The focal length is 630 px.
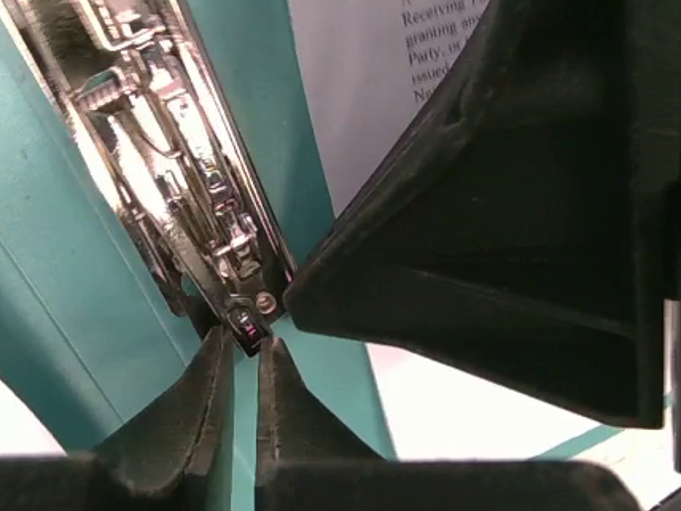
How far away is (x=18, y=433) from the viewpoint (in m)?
0.144

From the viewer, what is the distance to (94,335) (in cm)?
14.2

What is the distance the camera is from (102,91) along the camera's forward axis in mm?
122

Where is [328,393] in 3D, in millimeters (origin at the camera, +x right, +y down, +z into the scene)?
(-3, 38, 173)

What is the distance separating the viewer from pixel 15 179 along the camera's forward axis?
0.123m

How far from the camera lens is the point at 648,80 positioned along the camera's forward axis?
69 mm

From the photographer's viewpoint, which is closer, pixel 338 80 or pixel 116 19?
pixel 116 19

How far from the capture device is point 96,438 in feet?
0.499

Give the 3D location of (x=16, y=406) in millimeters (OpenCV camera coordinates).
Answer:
(-77, 36, 141)

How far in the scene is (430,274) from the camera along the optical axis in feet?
0.390

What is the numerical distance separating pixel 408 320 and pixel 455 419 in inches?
2.88

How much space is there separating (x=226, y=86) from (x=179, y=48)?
0.013m

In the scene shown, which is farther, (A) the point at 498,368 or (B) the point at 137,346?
(B) the point at 137,346

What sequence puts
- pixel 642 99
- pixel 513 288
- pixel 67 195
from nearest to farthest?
1. pixel 642 99
2. pixel 513 288
3. pixel 67 195

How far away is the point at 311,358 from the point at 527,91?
0.103 metres

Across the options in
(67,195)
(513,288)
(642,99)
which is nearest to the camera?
(642,99)

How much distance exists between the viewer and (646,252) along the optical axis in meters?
0.084

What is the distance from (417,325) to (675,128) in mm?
69

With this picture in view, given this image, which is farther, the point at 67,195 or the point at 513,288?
the point at 67,195

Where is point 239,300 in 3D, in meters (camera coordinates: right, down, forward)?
(-0.024, 0.011, 0.149)

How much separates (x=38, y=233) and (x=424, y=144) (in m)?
0.083

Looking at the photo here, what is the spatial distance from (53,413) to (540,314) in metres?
0.114

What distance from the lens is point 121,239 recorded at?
13.6cm
